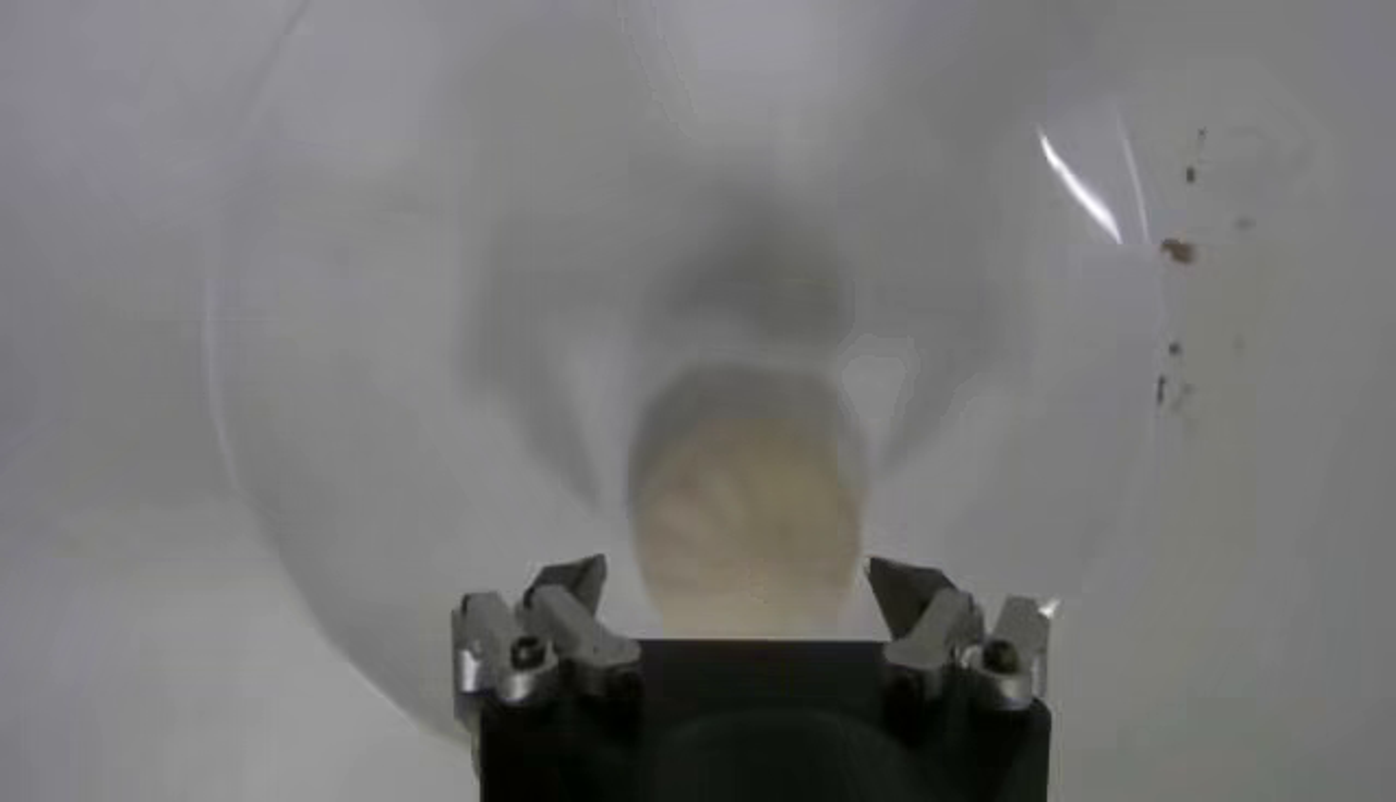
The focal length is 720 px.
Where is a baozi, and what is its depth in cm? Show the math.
Location: (747, 506)
Edge pixels: (635, 527), (858, 527)
Span in pixels = 858 - 635 = 223 px
Physical span ≈ 8.1 cm
Distance from the camera = focal length · physical span / span in pixels = 720 · 8.1 / 223 = 26.2 cm
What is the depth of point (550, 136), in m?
0.233
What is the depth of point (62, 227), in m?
0.222
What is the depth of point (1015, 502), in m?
0.261
